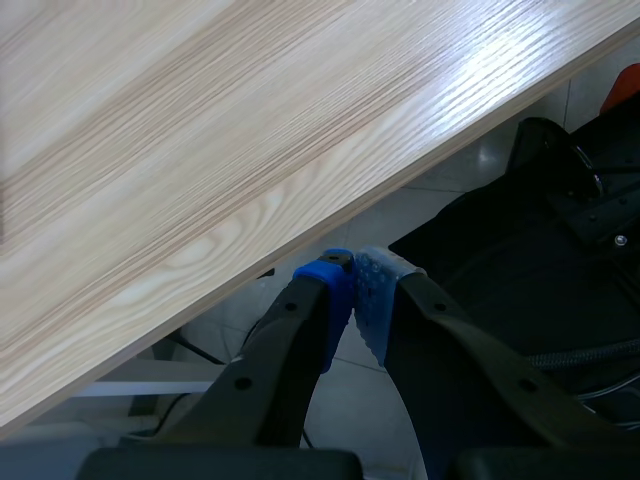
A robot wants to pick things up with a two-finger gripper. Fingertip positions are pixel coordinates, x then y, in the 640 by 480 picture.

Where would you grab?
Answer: [[532, 156], [584, 141]]

